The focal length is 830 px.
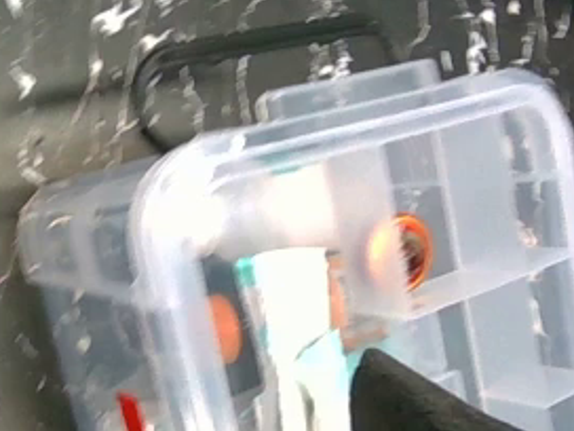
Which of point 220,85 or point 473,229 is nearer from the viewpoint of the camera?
point 473,229

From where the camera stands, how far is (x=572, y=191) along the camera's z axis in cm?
29.9

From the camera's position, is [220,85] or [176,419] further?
[220,85]

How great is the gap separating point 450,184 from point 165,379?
123 millimetres

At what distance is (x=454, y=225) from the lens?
0.930ft

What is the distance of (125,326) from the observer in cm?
25.0

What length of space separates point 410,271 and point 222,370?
8.4cm

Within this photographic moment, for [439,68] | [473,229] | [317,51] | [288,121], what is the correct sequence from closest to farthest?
[288,121]
[473,229]
[317,51]
[439,68]

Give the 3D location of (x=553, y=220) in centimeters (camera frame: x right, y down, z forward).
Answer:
(8.9, 0.2, 29.7)

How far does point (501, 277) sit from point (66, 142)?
0.168 meters

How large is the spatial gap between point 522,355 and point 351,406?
15.9 centimetres

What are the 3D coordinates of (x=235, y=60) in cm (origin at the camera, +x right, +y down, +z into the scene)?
(-2.3, -6.8, 36.8)

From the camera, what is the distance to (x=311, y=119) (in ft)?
0.774

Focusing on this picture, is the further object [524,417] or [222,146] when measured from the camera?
[524,417]

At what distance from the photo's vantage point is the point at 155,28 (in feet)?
1.132

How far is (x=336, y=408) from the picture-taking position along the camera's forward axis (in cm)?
24.6

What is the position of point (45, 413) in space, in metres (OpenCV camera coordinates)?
(-0.094, 0.078, 0.312)

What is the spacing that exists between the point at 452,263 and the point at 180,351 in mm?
109

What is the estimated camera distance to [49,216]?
282mm

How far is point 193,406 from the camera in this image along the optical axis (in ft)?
0.689

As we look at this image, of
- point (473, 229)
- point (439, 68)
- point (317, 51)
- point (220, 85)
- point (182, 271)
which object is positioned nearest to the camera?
point (182, 271)

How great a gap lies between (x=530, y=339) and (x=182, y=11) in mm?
189

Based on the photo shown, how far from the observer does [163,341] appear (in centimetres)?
20.9
